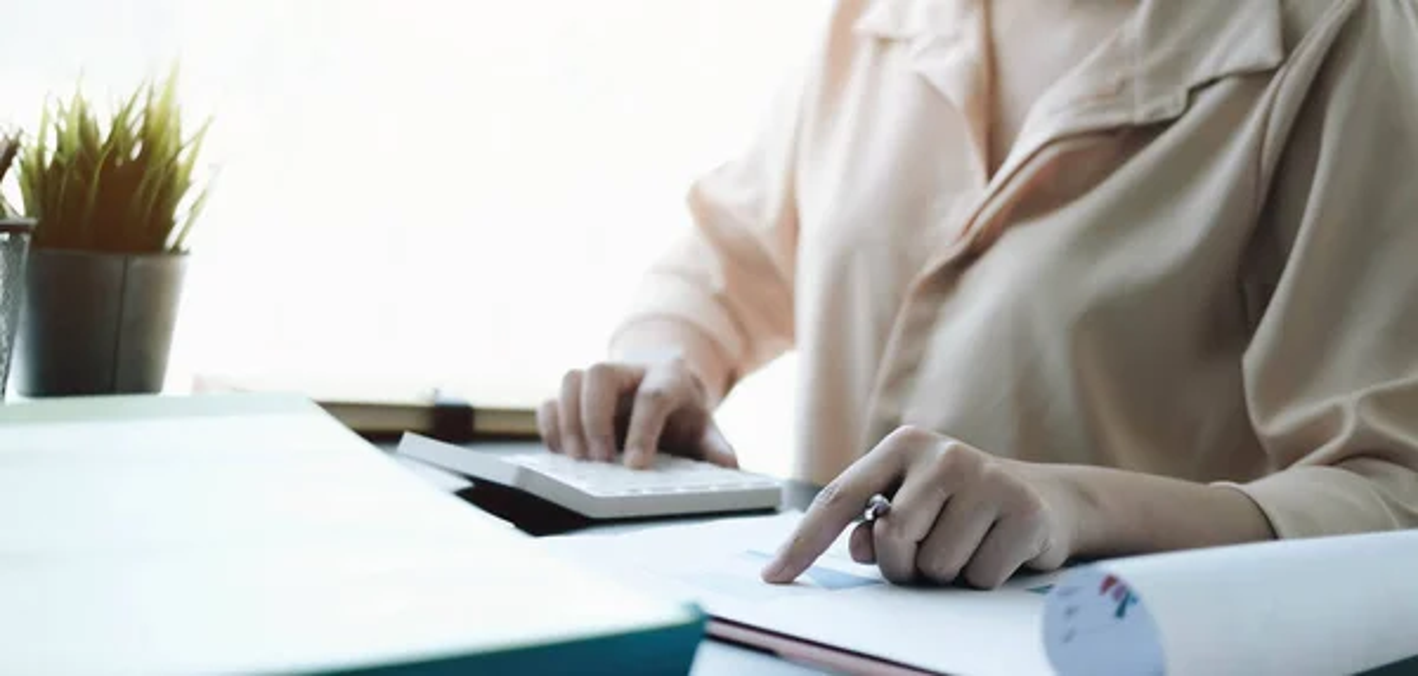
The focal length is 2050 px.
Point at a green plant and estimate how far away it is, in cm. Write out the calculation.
Position in the image: (114, 176)
Opposite edges: (22, 197), (197, 154)
Span in the image = √((197 - 22)² + (197 - 154)²) = 180 px
Actual span ≈ 9.6 cm
Distance = focal length · actual span / span in the image = 2050 · 9.6 / 180 = 109.3 cm
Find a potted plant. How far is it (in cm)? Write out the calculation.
Position in the image: (105, 244)
Opposite edges: (83, 393), (145, 83)
Span in the image = √((145 - 83)² + (393 - 83)²) = 316 px
Actual span ≈ 16.8 cm
Distance = focal length · actual span / span in the image = 2050 · 16.8 / 316 = 109.0 cm
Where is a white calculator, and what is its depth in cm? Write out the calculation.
Position in the image: (606, 481)
Opposite edges: (398, 452), (781, 499)
Span in the image = √((781 - 398)² + (499 - 452)²) = 386 px
Actual span ≈ 18.1 cm
Distance = focal length · actual span / span in the image = 2050 · 18.1 / 386 = 96.1 cm
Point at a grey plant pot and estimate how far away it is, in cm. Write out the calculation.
Position in the image: (98, 322)
Opposite edges: (15, 365), (185, 275)
Span in the image = √((185 - 15)² + (365 - 275)²) = 192 px
Actual span ≈ 10.2 cm
Distance = focal length · actual span / span in the image = 2050 · 10.2 / 192 = 108.9 cm
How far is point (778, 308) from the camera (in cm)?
135.8
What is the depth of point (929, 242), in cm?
119.1
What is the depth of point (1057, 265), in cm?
110.8
